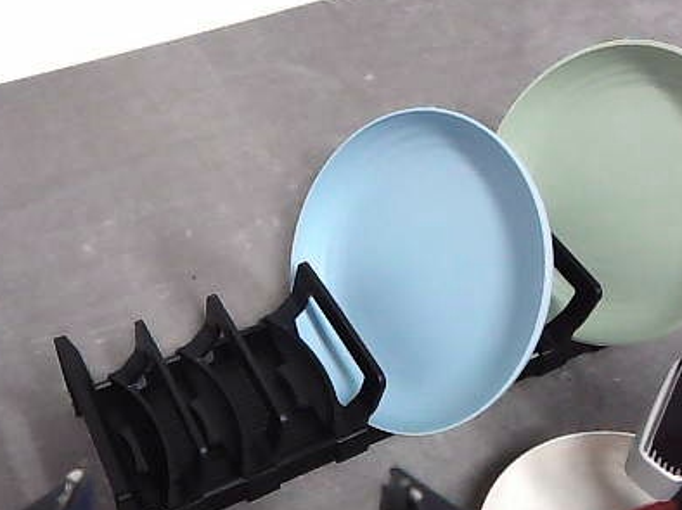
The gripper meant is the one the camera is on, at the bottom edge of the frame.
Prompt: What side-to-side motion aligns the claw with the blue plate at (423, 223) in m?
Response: I need to move sideways to line up with the blue plate, and the move is 0.119 m right.

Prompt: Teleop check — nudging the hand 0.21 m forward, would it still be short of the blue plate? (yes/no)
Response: yes

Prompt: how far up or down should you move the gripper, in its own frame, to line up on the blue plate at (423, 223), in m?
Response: The gripper's vertical error to the blue plate at (423, 223), expressed in its own frame, is 0.036 m down.

